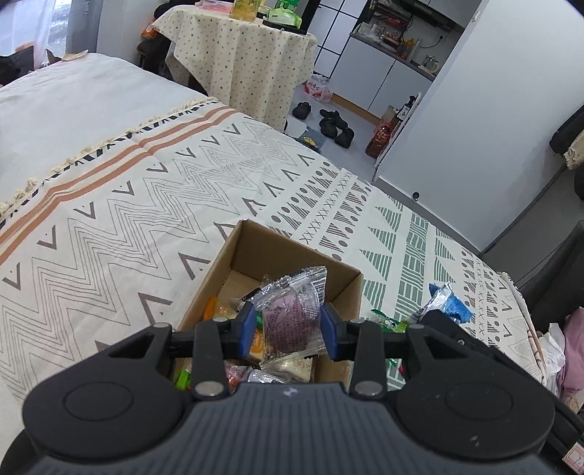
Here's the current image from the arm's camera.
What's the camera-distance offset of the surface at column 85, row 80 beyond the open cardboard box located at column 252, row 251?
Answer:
9.4 inches.
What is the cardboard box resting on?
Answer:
The cardboard box is on the patterned bed cover.
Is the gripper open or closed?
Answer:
The gripper is open, with a gap between its two black fingers.
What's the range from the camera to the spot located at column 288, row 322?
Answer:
5.5 inches.
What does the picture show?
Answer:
A black gripper reaches over a bed with a zigzag-patterned cover, where a cardboard box holds several packaged items, with a cloth-covered table and shoes on the floor in the background.
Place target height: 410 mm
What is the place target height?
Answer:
410 mm
